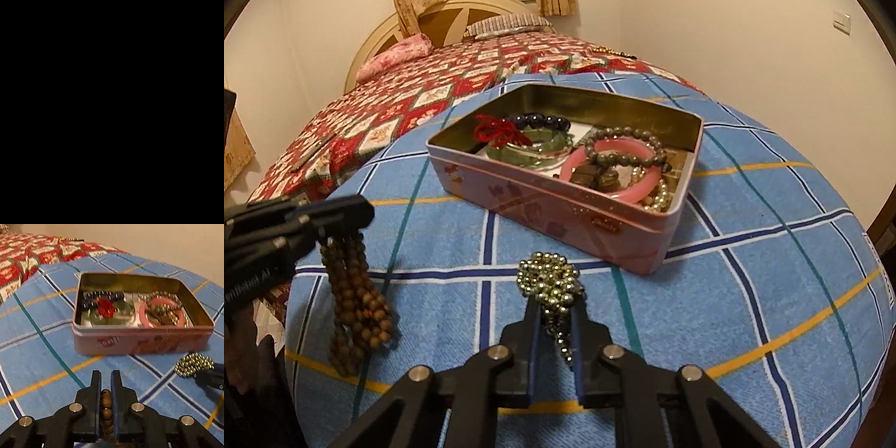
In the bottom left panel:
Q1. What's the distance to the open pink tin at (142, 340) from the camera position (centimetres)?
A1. Roughly 19.6 centimetres.

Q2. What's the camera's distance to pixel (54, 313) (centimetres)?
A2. Roughly 24.9 centimetres.

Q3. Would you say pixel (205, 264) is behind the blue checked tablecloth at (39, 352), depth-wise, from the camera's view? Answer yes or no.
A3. Yes.

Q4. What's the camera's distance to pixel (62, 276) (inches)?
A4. Roughly 12.7 inches.

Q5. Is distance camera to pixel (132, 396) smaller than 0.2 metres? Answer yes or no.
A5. Yes.

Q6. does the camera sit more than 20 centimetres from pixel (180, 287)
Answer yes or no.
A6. Yes.

